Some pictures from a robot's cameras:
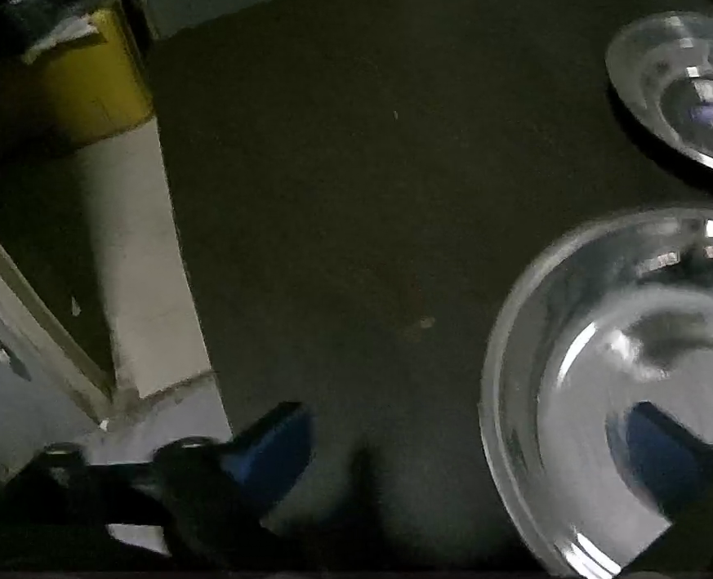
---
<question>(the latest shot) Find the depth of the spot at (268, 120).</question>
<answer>33.2 cm</answer>
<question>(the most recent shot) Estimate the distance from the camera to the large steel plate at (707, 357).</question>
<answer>18.4 cm</answer>
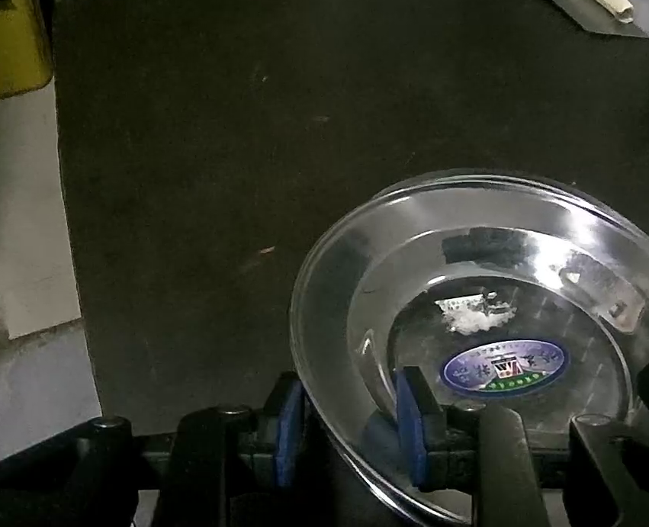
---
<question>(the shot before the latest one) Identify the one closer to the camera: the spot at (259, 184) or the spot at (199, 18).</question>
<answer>the spot at (259, 184)</answer>
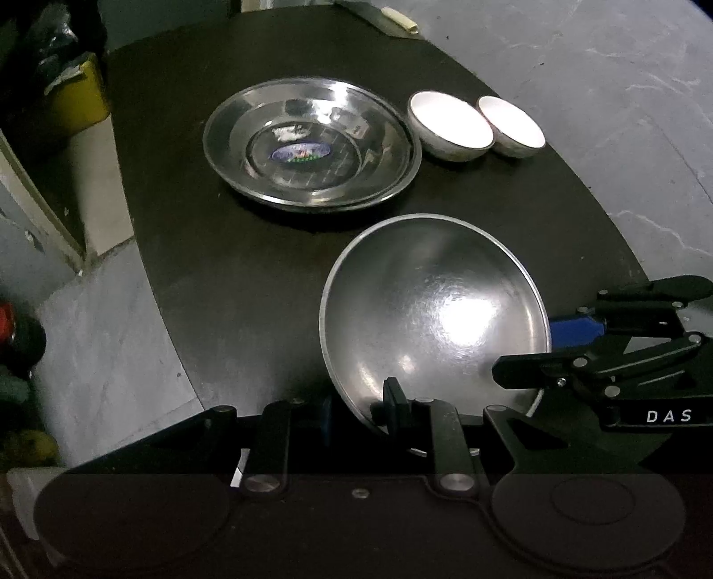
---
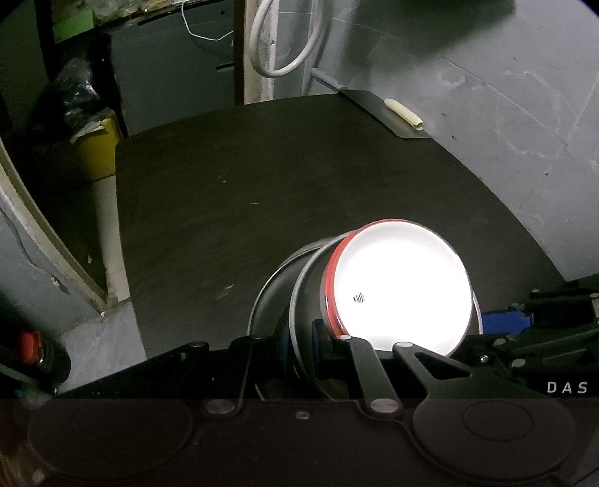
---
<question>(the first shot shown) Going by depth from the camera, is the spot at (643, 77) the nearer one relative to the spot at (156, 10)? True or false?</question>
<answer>true</answer>
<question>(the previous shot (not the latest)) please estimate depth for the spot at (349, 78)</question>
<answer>31.8 cm</answer>
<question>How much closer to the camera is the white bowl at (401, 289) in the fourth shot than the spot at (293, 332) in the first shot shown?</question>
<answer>9.1 cm</answer>
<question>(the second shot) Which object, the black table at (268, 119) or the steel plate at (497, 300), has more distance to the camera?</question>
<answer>the black table</answer>
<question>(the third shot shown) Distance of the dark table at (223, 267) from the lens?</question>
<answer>20.9 cm</answer>
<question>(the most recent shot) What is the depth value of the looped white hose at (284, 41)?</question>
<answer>52.9 cm</answer>
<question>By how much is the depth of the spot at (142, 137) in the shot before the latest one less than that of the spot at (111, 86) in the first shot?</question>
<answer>116.9 cm</answer>
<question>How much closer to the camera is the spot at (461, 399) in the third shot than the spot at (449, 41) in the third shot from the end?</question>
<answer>20.6 cm</answer>
